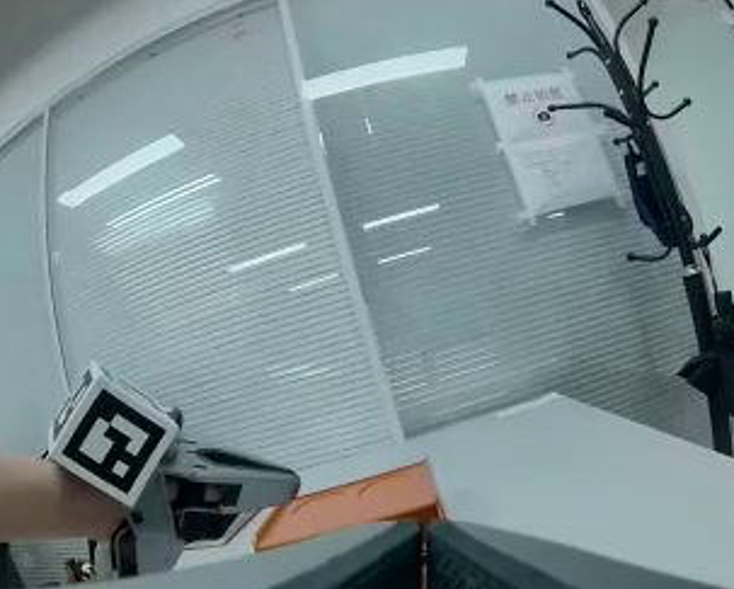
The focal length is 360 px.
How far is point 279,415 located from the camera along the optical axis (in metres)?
1.010

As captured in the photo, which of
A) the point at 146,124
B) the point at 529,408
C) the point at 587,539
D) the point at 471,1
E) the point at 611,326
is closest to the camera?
the point at 587,539

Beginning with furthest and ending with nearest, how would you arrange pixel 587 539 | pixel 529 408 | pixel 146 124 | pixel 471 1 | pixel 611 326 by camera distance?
pixel 146 124, pixel 471 1, pixel 611 326, pixel 529 408, pixel 587 539

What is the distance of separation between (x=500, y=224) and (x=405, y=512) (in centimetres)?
84.7

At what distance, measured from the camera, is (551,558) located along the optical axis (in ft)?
0.220

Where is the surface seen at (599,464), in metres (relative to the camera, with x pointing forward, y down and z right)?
(0.441, 0.251, 0.344)

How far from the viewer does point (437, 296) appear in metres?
1.007

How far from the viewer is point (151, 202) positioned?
115.9cm

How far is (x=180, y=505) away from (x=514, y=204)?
3.427 ft

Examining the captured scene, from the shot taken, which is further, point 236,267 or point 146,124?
point 146,124

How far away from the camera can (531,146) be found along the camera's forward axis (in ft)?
3.305

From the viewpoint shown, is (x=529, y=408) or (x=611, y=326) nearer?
(x=529, y=408)

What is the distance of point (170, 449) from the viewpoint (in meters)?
0.262

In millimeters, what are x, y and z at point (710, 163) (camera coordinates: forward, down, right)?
(995, -539, 1259)

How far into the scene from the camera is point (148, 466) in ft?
0.709

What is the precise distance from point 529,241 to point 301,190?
682mm

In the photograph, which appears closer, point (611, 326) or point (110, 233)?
point (611, 326)

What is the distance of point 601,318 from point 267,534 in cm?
100.3

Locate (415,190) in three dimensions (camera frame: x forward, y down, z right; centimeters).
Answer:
(105.0, -30.6, 13.6)

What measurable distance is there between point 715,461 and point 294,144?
1.235 metres

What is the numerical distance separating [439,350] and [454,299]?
0.489 feet

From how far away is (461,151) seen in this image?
1045 mm

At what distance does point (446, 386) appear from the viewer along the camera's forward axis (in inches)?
38.39
